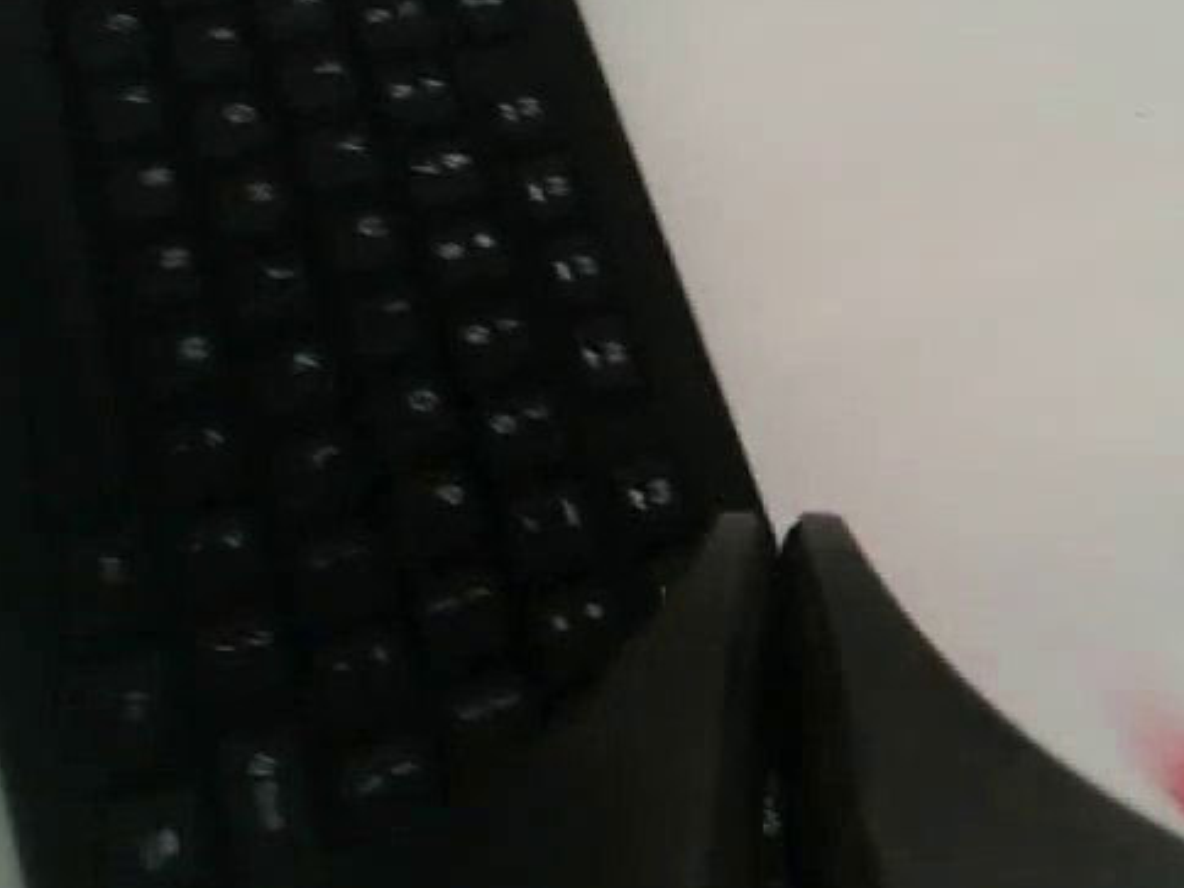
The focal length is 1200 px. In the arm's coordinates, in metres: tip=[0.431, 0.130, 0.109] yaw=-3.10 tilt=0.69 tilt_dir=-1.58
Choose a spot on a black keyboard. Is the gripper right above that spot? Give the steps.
Black keyboard: pixel (363, 444)
Spot straight below the gripper: (729, 707)
Gap right in the image ≈ -0.070 m
Gap up in the image ≈ 0.045 m
Image right, in the arm's axes = (cos(yaw), sin(yaw)) = (cos(-3.10), sin(-3.10)) = (-0.999, -0.042)
Image up, in the arm's axes = (-sin(yaw), cos(yaw)) = (0.042, -0.999)
Move = gap right · image right + gap up · image up = -0.070 · (-0.999, -0.042) + 0.045 · (0.042, -0.999) = (0.072, -0.042) m
Target = tip + move = (0.431, 0.130) + (0.072, -0.042) = (0.503, 0.088) m
Distance to move = √(0.072² + (-0.042)²) = 0.083 m
Lined up (within 0.02 m)? 0.083 ≥ 0.02, so no
